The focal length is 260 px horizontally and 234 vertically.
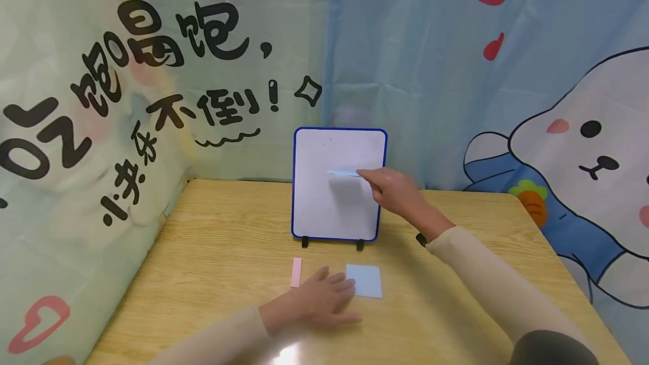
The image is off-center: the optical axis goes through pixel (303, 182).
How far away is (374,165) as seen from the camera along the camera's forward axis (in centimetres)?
59.8

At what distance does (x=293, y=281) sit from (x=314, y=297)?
0.12 m

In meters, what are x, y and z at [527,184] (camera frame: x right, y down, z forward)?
(0.649, 0.005, 0.747)

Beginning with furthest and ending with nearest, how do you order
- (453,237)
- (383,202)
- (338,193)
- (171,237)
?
(171,237) > (338,193) > (383,202) > (453,237)

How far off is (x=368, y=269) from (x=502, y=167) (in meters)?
0.50

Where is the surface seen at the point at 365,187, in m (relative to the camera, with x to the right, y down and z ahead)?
(0.146, 0.012, 0.604)

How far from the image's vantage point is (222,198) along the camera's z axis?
2.560ft

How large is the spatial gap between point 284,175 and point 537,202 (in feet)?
2.37

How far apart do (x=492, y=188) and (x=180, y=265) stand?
912 millimetres

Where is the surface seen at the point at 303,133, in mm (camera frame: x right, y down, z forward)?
(1, -128, 598)

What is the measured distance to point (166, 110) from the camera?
2.075 ft

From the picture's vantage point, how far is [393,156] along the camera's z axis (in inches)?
27.84

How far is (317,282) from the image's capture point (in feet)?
1.72

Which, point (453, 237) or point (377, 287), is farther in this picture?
point (377, 287)

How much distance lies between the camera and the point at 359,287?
1.898ft

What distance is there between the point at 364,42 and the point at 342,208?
0.39 metres

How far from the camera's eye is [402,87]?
540mm

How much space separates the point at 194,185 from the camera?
0.82 meters

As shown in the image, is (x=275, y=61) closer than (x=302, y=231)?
Yes

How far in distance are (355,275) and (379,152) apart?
12.62 inches

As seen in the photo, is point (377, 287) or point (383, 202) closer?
point (383, 202)

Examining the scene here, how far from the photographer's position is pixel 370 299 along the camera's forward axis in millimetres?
561

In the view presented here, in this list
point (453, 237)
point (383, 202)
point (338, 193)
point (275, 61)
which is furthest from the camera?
point (338, 193)
